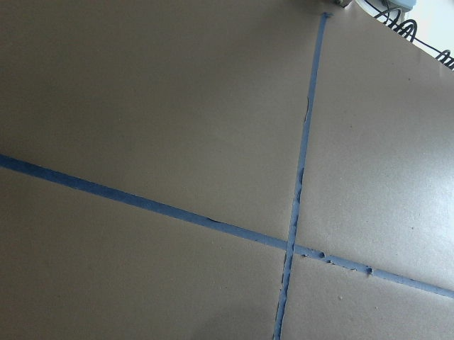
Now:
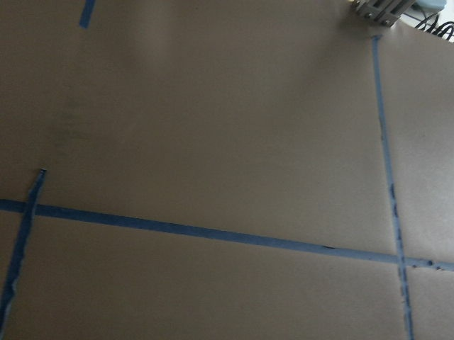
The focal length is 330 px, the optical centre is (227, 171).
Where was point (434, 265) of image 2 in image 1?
[325, 258]
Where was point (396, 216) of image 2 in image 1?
[298, 201]
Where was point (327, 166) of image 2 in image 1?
[233, 136]
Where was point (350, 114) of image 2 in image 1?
[275, 87]
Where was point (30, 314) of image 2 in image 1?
out of view
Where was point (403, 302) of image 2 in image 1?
[280, 289]
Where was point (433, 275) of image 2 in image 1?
[321, 268]
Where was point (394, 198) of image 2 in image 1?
[300, 183]
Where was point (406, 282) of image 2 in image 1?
[289, 270]
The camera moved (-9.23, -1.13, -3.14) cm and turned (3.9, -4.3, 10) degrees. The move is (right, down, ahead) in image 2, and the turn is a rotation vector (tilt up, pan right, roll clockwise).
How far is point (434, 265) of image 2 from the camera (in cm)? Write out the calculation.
Same point in image 1: (325, 258)
Lens distortion: small
Without the rotation = (325, 258) rotated by (-3.9, 4.3, -10) degrees = (371, 264)
Shift in x = 371 - 434 = -63 px
Pixels from centre = 371 - 227 = 144 px
Depth = (focal length * move right - pixels from centre * move ahead) / shift = (330 * (-9.23) - 144 * (-3.14)) / (-63) = (-3045.9 - (-452.16)) / (-63) = -2593.74 / (-63) = 41.2 cm
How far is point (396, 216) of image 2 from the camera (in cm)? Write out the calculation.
Same point in image 1: (298, 201)
Lens distortion: small
Without the rotation = (298, 201) rotated by (-3.9, 4.3, -10) degrees = (331, 209)
Shift in x = 331 - 396 = -65 px
Pixels from centre = 331 - 227 = 104 px
Depth = (focal length * move right - pixels from centre * move ahead) / shift = (330 * (-9.23) - 104 * (-3.14)) / (-65) = (-3045.9 - (-326.56)) / (-65) = -2719.34 / (-65) = 41.8 cm
